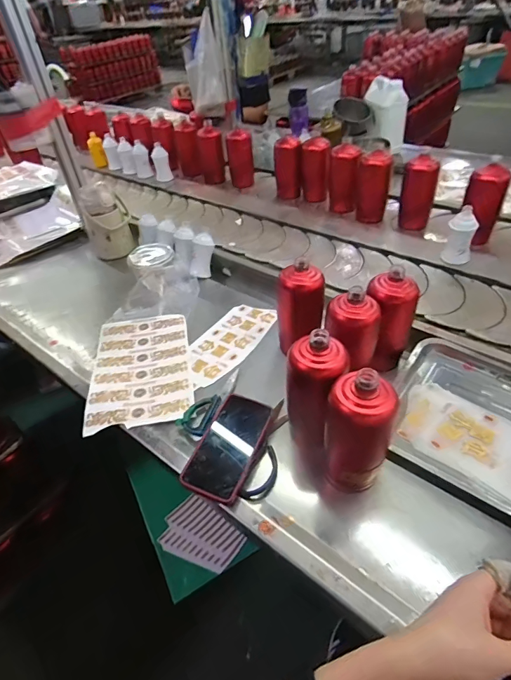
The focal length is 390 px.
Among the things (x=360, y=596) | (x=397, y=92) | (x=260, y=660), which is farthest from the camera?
(x=397, y=92)

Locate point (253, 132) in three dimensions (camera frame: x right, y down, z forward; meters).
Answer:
(-0.007, -0.804, 1.516)

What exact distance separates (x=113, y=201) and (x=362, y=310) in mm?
772

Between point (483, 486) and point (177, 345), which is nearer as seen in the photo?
point (483, 486)

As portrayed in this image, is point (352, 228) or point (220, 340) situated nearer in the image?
point (220, 340)

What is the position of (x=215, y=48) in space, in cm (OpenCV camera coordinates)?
(-13.7, -100.6, 134.9)

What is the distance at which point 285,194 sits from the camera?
1.237 meters

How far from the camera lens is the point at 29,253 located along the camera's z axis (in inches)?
45.14

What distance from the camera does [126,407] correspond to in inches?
26.36

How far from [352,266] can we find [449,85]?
204.0 centimetres

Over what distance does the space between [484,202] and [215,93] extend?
41.92 inches

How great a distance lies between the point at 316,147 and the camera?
1.113m

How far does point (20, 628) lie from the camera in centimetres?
99.3

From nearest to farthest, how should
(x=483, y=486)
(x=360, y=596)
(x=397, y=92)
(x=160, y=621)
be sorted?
(x=360, y=596) → (x=483, y=486) → (x=160, y=621) → (x=397, y=92)

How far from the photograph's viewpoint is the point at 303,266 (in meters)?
0.654

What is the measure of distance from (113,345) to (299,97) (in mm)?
1230

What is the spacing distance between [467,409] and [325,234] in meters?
0.583

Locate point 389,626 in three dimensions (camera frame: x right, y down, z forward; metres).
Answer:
(0.145, 0.310, 0.424)

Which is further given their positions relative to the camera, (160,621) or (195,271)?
(160,621)

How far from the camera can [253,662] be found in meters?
0.998

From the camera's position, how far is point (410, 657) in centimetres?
29.9

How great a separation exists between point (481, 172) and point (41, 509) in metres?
1.384

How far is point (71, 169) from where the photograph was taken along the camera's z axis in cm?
106.0
